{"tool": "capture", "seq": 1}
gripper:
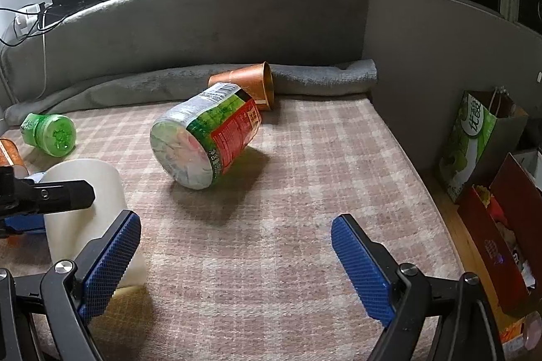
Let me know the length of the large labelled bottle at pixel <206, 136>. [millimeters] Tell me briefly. close to 117 millimeters
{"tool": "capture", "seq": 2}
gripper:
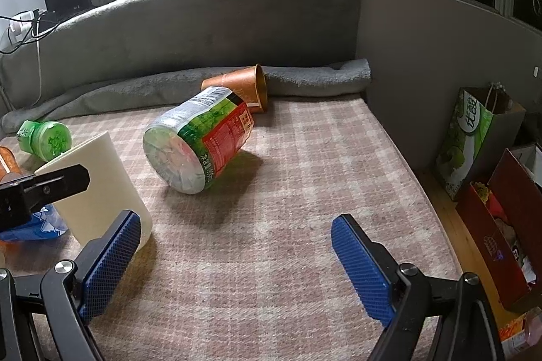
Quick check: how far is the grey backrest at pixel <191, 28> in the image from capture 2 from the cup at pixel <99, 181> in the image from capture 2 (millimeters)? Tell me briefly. Estimated: 309 millimeters.
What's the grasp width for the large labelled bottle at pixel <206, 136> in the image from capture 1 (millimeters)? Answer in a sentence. My estimate is 74 millimeters.
